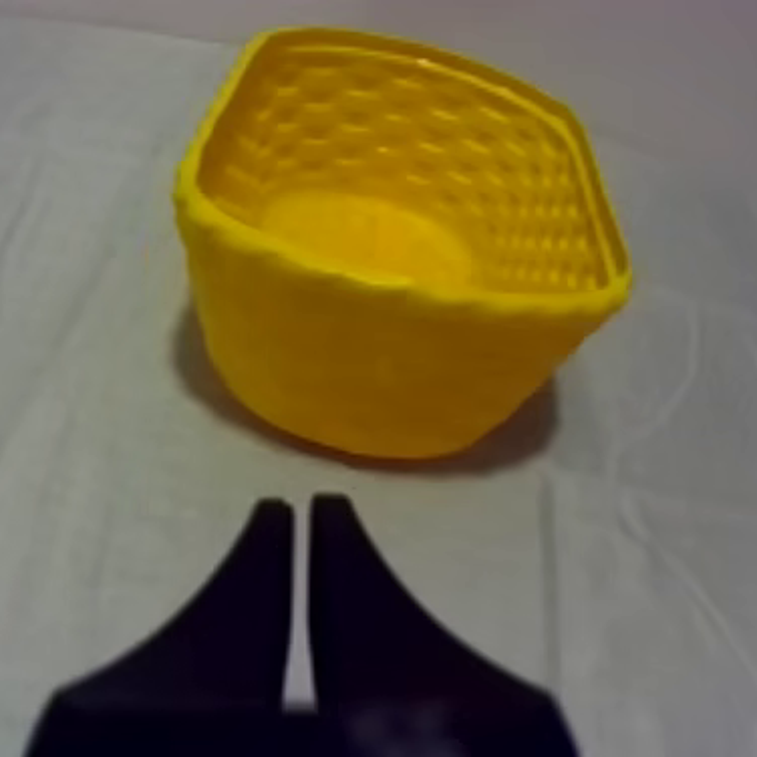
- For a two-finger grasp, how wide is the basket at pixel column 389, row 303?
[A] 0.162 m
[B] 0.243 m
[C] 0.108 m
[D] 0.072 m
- [A]
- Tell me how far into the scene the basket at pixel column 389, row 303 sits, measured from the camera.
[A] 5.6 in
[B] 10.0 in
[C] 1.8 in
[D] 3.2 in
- [B]
